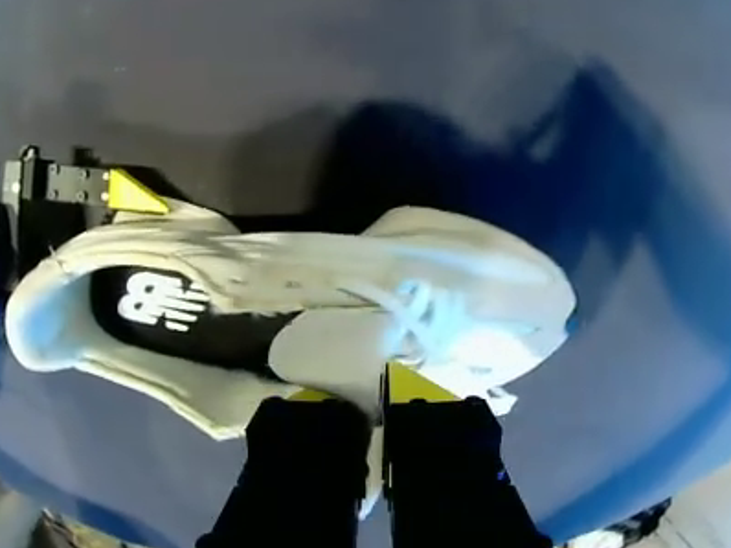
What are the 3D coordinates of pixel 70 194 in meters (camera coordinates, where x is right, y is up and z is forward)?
(-0.162, 0.037, 0.164)

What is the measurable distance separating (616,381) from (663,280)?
3.78 inches

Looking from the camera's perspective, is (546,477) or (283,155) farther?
(546,477)

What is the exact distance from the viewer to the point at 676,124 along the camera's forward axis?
21.6 cm

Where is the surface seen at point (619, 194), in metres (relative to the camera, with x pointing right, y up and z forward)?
(0.183, 0.051, 0.230)

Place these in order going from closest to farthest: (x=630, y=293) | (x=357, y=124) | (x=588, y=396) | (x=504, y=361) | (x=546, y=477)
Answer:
1. (x=504, y=361)
2. (x=357, y=124)
3. (x=630, y=293)
4. (x=588, y=396)
5. (x=546, y=477)

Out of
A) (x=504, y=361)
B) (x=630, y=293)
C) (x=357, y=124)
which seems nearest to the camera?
(x=504, y=361)

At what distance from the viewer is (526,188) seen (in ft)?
0.739

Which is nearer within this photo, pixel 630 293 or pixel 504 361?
pixel 504 361

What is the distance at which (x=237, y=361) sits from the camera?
20.1 cm

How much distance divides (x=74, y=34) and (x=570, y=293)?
367mm

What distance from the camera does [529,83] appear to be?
0.206 meters

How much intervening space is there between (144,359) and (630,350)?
35.4 cm

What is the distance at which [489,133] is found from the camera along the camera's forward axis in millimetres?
214

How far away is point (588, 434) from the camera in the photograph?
0.294 m

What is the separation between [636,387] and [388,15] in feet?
1.199

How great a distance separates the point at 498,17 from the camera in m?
0.192

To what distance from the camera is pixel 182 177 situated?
21.2 cm

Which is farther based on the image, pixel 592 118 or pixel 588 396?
pixel 588 396

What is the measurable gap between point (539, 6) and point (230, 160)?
22.3cm

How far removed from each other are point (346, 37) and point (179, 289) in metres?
0.171

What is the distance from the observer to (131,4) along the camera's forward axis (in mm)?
174

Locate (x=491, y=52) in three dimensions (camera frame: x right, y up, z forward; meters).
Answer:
(0.077, 0.133, 0.199)
